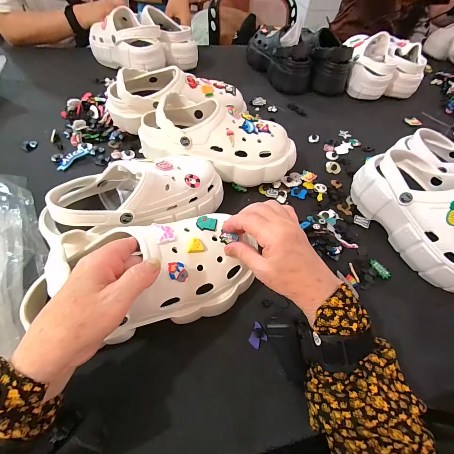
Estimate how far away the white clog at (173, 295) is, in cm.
28.7
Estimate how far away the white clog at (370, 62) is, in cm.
69.4
